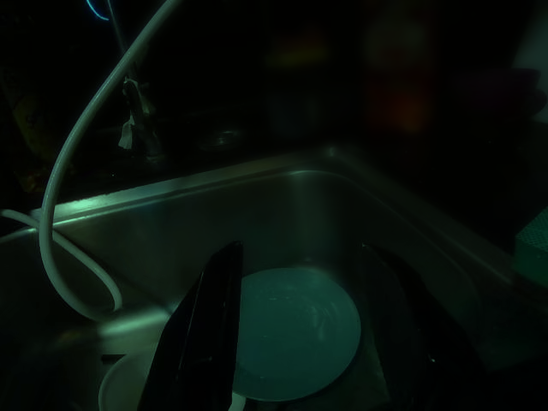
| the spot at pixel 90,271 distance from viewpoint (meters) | 0.46 |
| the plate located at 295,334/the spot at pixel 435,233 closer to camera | spot at pixel 435,233 |
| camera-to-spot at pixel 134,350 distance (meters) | 0.48 |
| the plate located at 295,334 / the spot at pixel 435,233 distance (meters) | 0.23 |
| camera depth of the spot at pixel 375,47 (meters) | 0.44 |
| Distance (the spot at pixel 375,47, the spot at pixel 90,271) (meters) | 0.47 |
